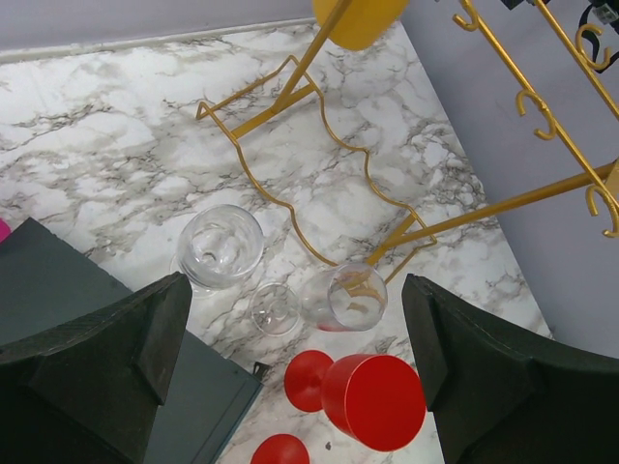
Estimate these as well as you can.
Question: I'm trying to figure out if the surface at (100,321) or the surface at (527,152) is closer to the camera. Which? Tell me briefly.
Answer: It looks like the surface at (100,321) is nearer.

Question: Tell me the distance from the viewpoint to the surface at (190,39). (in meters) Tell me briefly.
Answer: It's 0.52 metres away.

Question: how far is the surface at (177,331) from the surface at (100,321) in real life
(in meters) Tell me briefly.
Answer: Straight line: 0.05 metres.

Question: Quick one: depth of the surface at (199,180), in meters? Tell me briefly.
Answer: Around 0.48 metres.

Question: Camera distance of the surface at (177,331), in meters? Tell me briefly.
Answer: Roughly 0.14 metres from the viewpoint.

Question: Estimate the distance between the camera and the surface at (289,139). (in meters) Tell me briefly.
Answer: 0.54 metres.

